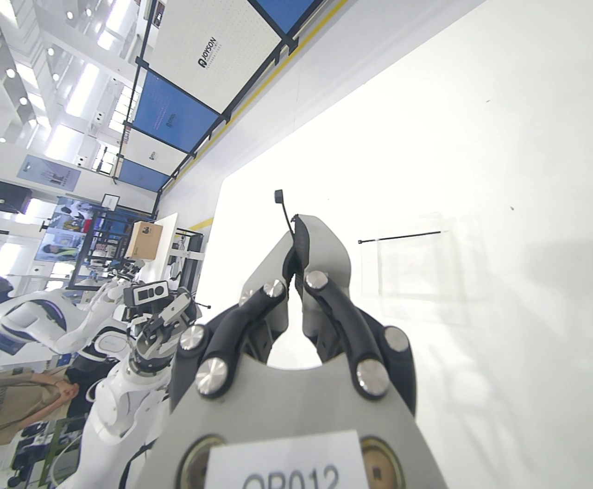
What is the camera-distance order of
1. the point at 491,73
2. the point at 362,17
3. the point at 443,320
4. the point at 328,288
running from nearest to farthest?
1. the point at 328,288
2. the point at 443,320
3. the point at 491,73
4. the point at 362,17

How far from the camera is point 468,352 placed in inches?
8.09

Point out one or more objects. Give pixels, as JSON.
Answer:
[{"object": "zip tie", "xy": [282, 209]}]

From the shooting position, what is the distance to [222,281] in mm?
610

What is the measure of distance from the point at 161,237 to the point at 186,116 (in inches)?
83.58

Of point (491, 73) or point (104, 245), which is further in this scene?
point (104, 245)

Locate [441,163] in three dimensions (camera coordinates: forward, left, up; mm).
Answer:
(269, -181, 90)

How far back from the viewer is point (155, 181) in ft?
13.654

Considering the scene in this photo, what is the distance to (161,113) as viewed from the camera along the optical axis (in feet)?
9.271

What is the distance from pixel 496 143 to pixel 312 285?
0.951 ft

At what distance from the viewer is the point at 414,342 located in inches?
9.42

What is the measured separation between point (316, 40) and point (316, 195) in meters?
2.090

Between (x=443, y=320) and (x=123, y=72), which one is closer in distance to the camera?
(x=443, y=320)

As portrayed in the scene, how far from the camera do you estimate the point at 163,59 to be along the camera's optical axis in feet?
7.206

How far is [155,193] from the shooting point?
14.663 feet

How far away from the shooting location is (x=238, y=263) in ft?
1.865

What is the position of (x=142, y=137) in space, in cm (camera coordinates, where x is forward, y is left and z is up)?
(316.2, 244.0, 147.6)

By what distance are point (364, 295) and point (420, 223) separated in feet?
0.399
